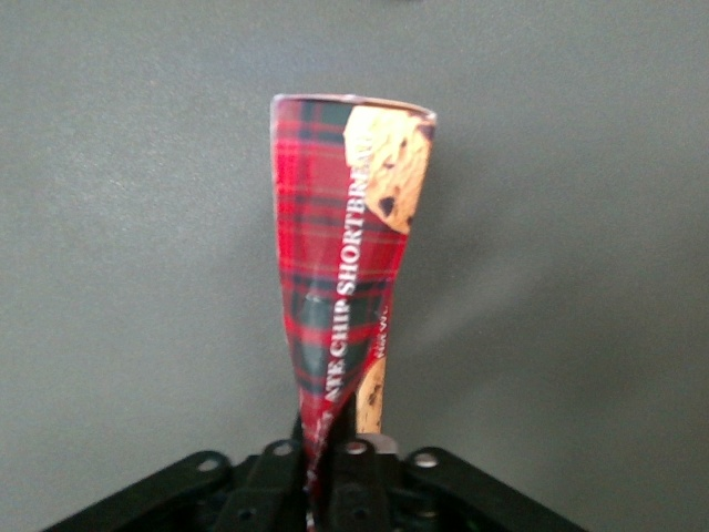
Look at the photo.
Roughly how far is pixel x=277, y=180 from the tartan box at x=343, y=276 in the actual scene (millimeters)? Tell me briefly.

The segment joining pixel x=277, y=180 and the tartan box at x=343, y=276 has a length of 32 mm.

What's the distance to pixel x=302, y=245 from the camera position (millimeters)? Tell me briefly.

Measured from the camera, pixel x=302, y=245 is 112 mm away.

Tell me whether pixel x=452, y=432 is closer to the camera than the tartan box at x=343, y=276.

Nope

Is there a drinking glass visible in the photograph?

No, there is not.

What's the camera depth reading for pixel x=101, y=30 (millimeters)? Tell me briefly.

The depth of pixel x=101, y=30 is 178 mm.

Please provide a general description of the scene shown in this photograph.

A black gripper at the bottom of the view holds a piece of tartan-patterned packaging upright, pinched at its lower end. The packaging bears white lettering and pictures of a biscuit with dark chips. Behind it is a plain grey surface with soft shadows and faint reflections.

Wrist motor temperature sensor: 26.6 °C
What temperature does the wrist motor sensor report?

The wrist motor sensor reports a temperature of 26.6 °C.

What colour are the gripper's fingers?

The gripper's fingers are black.

